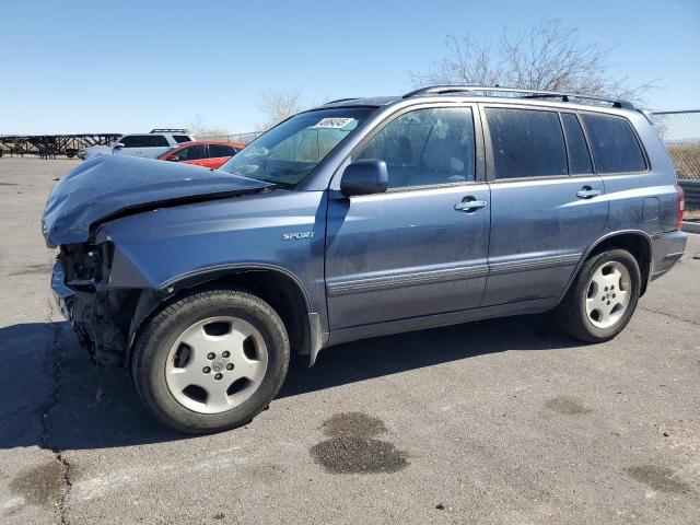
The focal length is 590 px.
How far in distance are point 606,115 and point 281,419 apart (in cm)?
353

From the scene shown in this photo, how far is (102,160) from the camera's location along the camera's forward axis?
4.17 metres

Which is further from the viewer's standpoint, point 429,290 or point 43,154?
point 43,154

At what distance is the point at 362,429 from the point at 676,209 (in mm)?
3351

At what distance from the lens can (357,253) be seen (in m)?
3.49

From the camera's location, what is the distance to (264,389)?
337 centimetres

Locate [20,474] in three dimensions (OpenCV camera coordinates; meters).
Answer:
(-1.60, 1.03, 2.85)

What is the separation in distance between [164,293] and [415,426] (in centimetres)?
158

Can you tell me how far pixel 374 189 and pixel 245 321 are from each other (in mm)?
1039

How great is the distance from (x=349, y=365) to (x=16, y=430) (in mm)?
2116

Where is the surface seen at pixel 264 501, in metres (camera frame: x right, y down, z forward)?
(-0.39, 1.08, 2.66)

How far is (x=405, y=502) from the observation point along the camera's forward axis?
8.74 feet

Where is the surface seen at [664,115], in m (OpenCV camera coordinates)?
(6.77, -3.17, 12.66)

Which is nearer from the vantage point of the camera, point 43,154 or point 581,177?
point 581,177

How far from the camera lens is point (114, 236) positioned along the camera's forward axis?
117 inches

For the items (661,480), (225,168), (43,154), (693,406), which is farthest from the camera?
(43,154)

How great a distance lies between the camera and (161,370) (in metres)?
3.09

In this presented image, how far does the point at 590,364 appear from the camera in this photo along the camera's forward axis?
4.36 metres

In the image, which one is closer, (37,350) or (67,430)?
(67,430)

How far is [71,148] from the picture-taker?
45.7 metres

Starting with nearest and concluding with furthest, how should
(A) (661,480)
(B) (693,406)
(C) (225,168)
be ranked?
1. (A) (661,480)
2. (B) (693,406)
3. (C) (225,168)

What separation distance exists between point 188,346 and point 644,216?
3.65m

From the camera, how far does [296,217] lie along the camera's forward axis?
3320 mm
